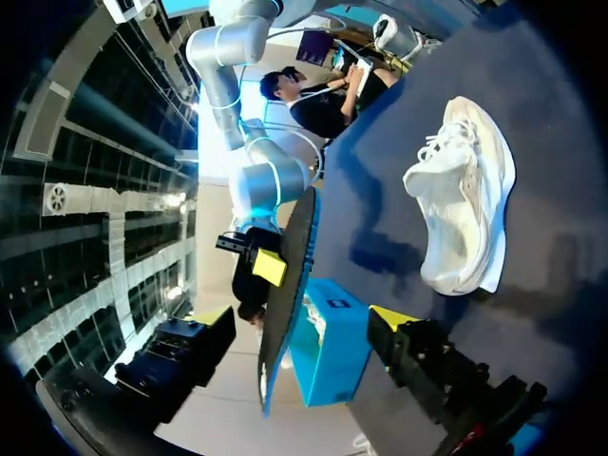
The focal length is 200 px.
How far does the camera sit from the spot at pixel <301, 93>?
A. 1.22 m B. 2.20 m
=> A
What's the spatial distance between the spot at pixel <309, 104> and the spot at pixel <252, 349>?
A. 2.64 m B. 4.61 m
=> A
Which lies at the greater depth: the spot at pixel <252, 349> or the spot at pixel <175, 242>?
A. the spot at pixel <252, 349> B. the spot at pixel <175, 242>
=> B
